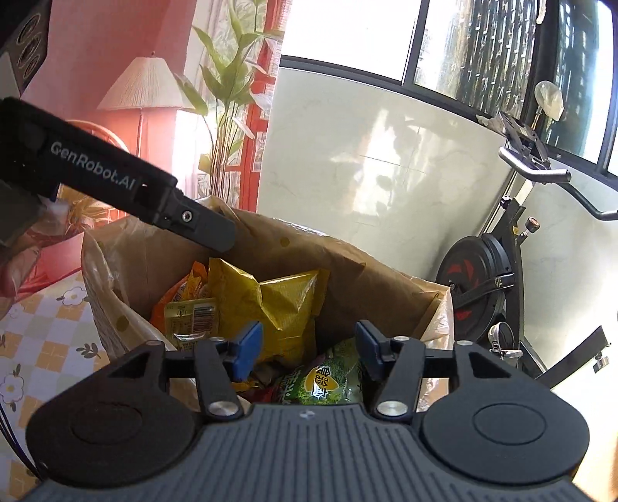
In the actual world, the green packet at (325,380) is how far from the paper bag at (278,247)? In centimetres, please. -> My estimate is 15.2cm.
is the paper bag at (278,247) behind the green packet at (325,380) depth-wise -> yes
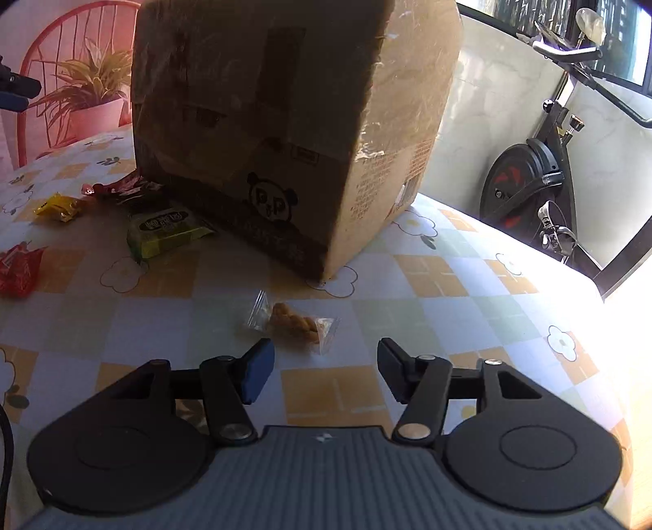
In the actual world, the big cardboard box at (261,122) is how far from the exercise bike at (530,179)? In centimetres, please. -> My estimate is 107.0cm.
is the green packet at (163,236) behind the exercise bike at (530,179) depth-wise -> no
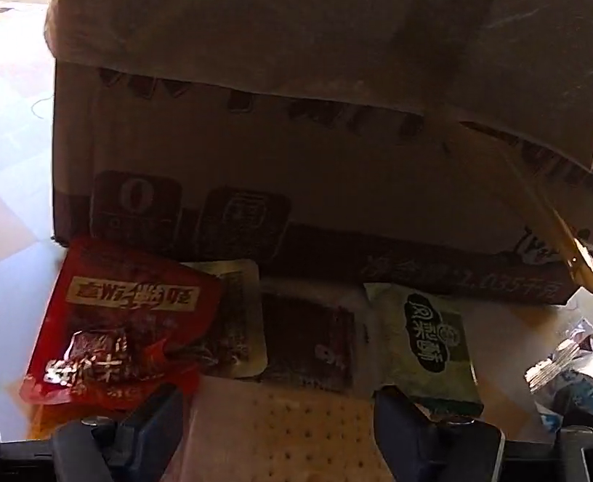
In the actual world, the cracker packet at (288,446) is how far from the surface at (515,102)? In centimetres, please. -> My estimate is 15.2cm.
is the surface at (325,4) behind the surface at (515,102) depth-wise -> no
